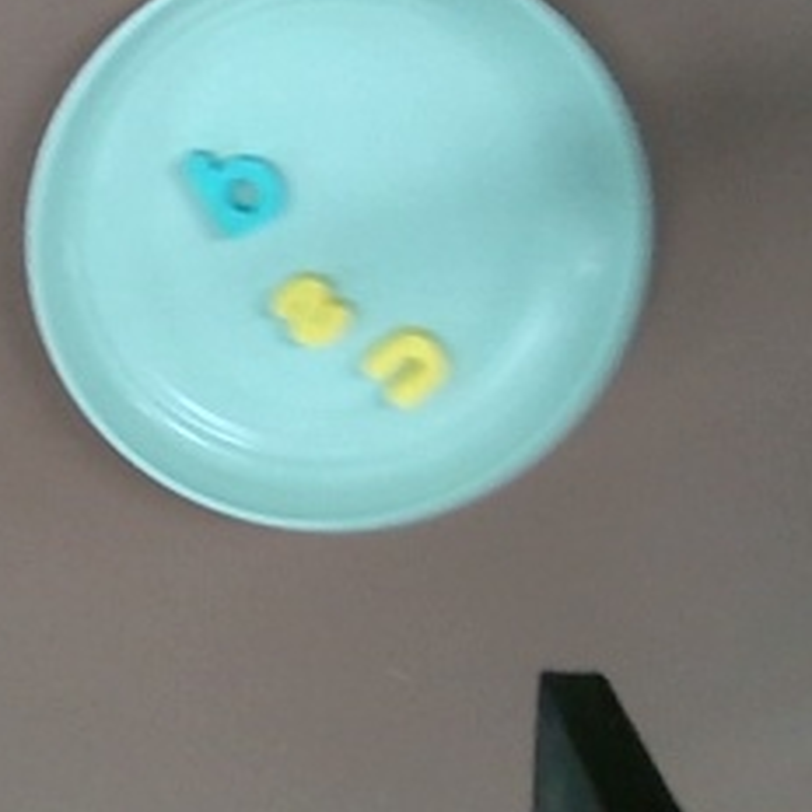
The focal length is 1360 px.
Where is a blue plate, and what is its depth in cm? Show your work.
Pixel: (344, 194)
Edge pixels: (29, 234), (649, 234)
Size in pixels = 649 - 29 = 620 px
True size ~ 19.9 cm
Depth = focal length * true size / size in pixels = 1360 * 19.9 / 620 = 43.7 cm
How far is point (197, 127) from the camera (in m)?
0.44
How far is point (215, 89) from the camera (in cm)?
43.8
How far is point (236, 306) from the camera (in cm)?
45.9
